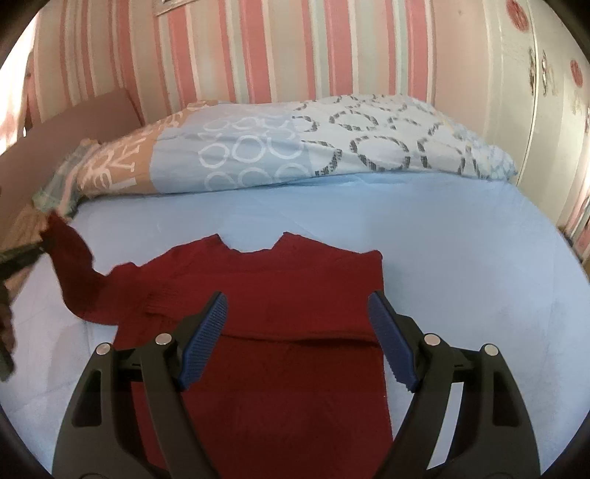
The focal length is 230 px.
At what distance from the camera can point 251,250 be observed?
0.413 metres

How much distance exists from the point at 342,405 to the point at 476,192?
63.0cm

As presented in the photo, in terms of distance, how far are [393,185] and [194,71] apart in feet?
4.874

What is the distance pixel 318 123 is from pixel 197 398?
714 mm

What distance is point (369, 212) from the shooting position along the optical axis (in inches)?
18.56

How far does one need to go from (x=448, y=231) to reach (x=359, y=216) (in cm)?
20.1

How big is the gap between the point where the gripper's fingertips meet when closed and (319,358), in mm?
161

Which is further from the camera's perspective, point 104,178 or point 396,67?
point 396,67

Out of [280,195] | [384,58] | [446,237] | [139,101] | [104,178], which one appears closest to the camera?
[446,237]

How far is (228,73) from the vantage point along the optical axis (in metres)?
1.162

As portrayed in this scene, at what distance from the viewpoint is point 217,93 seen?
49.46 inches

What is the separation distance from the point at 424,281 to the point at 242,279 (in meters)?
0.291

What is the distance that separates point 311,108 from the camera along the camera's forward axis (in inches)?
28.23

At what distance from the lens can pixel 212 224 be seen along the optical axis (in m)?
0.487

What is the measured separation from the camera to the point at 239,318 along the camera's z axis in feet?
0.959

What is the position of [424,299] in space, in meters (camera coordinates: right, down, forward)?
(0.196, 0.096, 0.296)

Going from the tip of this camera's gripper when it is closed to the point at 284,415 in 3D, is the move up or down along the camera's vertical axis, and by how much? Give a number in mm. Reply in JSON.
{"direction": "down", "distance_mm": 158}

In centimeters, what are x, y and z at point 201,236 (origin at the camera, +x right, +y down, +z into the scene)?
(-19.9, 0.2, 45.8)

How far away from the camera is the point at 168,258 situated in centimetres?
39.8

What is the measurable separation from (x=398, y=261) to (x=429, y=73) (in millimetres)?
1468

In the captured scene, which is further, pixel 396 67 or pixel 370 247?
pixel 396 67

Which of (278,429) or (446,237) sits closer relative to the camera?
(278,429)

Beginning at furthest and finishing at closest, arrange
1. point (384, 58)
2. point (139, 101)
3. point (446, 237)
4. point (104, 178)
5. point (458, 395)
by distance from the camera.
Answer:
point (139, 101)
point (384, 58)
point (104, 178)
point (446, 237)
point (458, 395)

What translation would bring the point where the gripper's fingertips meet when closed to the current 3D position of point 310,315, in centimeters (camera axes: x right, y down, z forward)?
(2.0, 6.9, 16.1)

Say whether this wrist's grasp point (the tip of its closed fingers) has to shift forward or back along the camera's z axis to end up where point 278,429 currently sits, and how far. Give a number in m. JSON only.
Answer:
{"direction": "forward", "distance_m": 0.047}

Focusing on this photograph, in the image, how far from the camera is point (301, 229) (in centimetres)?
44.7

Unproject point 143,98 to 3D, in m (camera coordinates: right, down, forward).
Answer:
(-1.174, -1.066, 1.229)
